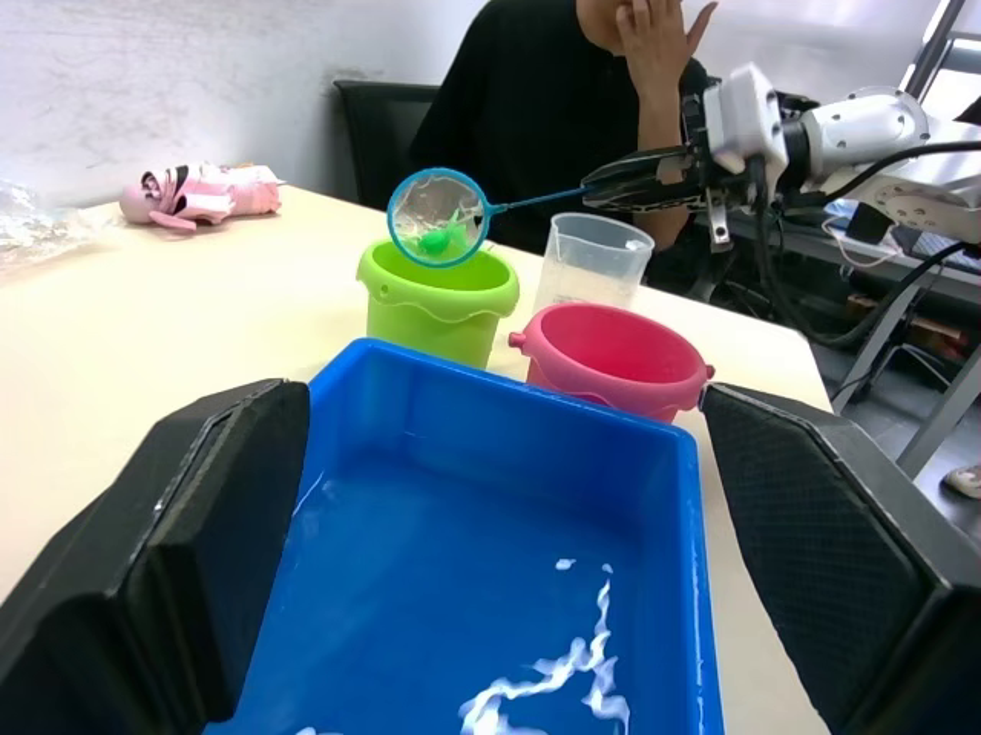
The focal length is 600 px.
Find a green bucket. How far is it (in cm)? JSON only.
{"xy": [445, 313], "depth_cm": 37.7}
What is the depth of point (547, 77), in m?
0.868
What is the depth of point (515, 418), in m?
0.322
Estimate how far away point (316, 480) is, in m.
0.306
